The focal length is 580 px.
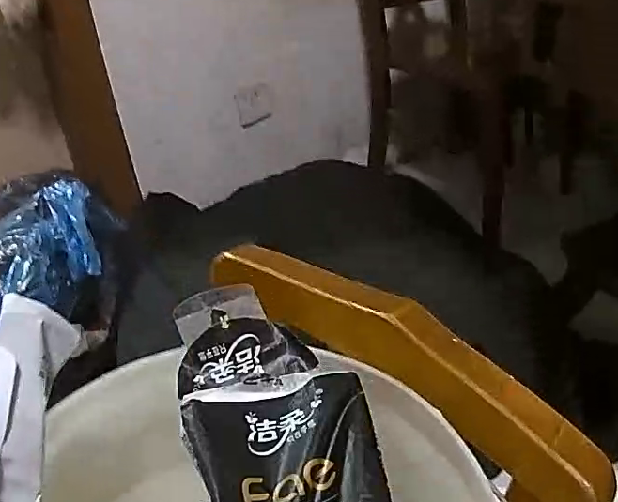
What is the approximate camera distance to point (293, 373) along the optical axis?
0.430 ft

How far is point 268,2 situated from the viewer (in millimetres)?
1229

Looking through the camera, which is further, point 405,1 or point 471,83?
point 405,1

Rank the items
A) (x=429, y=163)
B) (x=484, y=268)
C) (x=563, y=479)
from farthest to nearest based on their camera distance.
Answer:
(x=429, y=163), (x=484, y=268), (x=563, y=479)

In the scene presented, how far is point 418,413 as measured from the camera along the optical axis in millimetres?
241

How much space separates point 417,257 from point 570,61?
1.600ft

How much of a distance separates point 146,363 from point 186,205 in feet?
3.405

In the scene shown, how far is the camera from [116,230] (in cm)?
109.4

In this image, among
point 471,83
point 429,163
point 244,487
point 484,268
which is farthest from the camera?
point 429,163

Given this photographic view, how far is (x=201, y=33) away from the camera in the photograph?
116.2cm

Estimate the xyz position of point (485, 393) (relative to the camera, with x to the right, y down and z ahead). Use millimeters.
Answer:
(78, 61, 242)

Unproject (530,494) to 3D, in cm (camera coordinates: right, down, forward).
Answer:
(9.8, 10.3, 22.3)

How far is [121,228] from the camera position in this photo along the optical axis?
1110mm

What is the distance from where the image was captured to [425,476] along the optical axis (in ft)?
0.769

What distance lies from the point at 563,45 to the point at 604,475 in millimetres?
559

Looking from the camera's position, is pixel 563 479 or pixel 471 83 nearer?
pixel 563 479

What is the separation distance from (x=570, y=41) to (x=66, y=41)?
874 mm

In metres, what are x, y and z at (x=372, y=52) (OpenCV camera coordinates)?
(0.156, -0.511, 1.401)

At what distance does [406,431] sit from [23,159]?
1316mm

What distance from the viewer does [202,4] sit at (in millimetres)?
1133

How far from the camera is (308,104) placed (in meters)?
1.412

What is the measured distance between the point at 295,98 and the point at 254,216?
360 millimetres

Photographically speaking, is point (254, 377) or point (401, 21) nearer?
point (254, 377)
